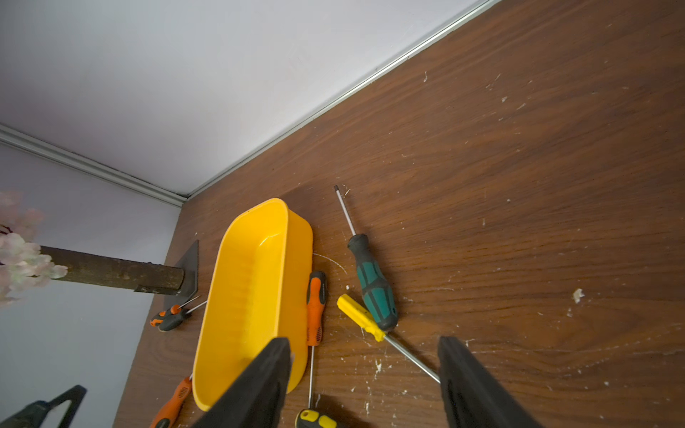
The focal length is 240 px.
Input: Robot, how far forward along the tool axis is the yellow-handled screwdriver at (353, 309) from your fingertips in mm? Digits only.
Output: 141
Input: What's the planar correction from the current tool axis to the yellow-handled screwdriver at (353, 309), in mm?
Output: 2 left and 128 down
